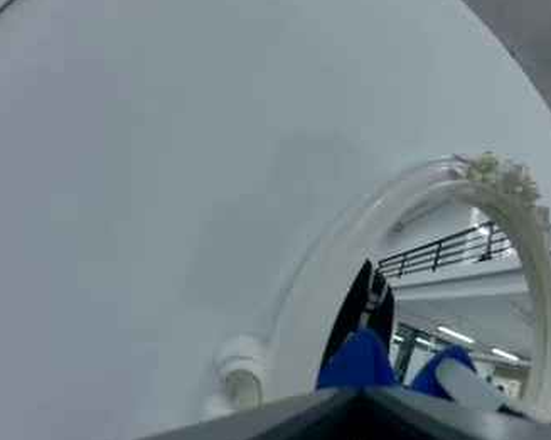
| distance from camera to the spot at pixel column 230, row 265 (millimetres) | 286 |
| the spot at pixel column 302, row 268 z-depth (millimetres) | 275 |
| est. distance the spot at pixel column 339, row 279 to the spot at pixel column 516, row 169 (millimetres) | 370 |
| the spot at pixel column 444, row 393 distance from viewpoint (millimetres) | 137 |
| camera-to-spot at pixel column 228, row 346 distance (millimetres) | 249 |
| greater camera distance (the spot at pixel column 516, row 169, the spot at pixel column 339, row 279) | spot at pixel column 516, row 169 |
